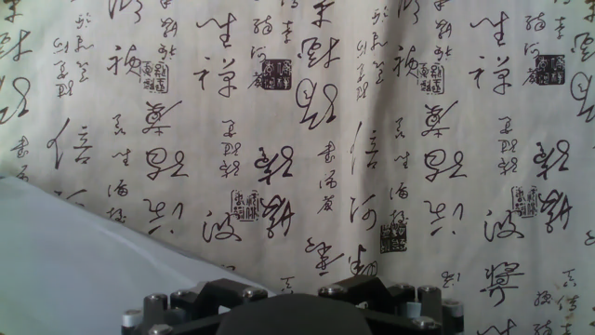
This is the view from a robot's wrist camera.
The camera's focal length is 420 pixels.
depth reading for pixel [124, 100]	411 mm
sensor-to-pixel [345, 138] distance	413 mm
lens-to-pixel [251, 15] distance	416 mm
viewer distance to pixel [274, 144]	416 mm
